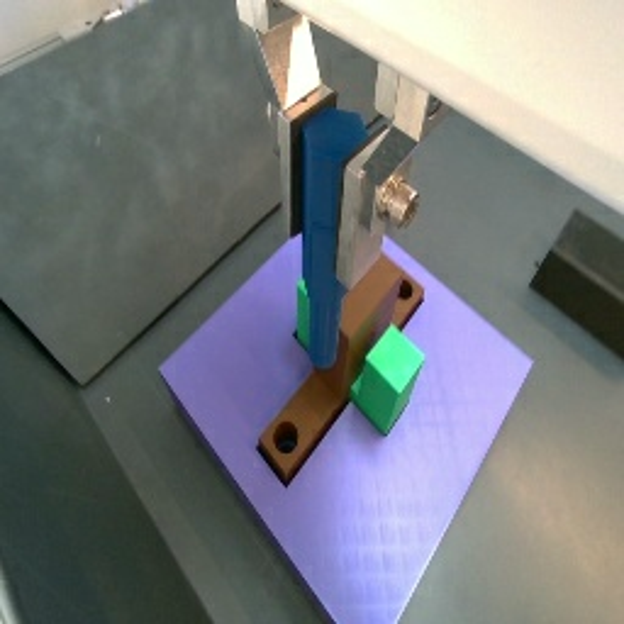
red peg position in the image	red peg not visible
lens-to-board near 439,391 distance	0.317 meters
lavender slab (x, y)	439,500
